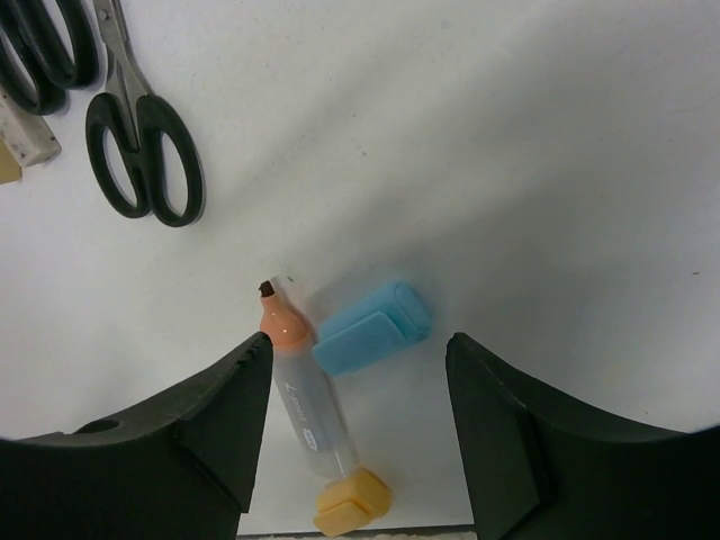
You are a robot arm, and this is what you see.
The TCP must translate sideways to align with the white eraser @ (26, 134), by 0.147 meters to the left.
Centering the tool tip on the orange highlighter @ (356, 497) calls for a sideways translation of 0.003 meters to the left.
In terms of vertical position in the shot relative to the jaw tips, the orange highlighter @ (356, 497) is further down.
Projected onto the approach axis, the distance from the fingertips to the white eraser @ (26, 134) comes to 0.094 meters.
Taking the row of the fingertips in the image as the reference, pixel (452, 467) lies below it.
